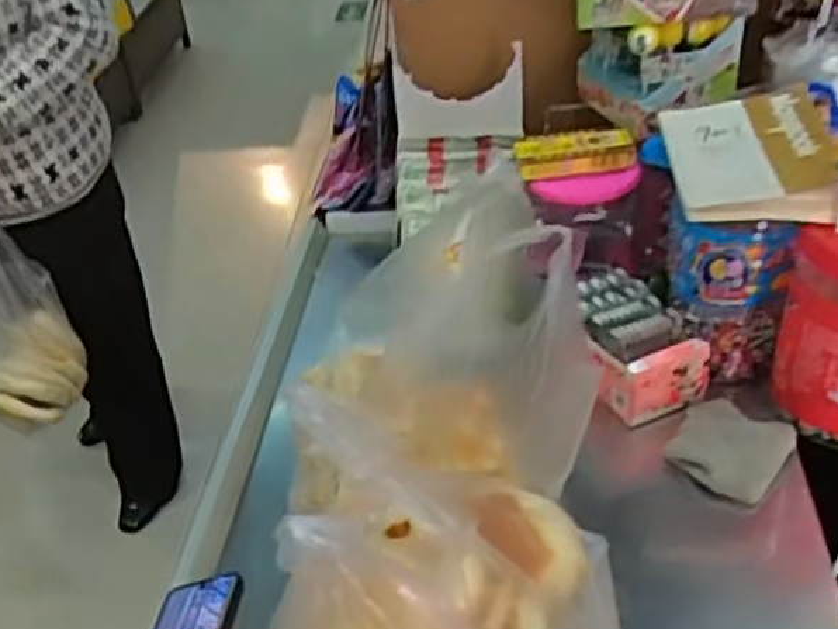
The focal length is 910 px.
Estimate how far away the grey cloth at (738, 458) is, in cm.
85.6
